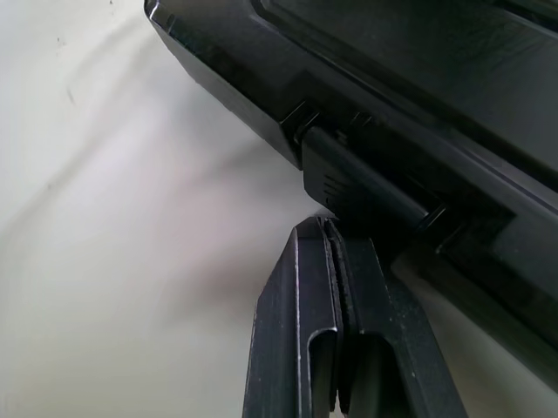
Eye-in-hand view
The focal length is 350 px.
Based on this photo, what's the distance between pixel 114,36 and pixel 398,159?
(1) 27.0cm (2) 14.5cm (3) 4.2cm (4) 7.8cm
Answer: (2)
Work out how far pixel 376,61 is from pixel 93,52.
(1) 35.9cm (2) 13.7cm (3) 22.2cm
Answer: (2)
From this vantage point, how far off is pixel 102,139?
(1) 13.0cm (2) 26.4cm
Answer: (1)
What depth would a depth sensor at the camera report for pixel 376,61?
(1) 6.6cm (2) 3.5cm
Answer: (1)
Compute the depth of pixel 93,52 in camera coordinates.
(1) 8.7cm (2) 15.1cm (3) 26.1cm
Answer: (2)
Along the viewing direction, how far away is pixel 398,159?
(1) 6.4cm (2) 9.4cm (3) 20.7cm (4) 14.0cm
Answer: (1)
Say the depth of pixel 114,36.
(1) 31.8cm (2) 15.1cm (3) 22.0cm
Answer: (2)
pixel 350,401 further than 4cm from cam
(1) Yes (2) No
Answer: (1)
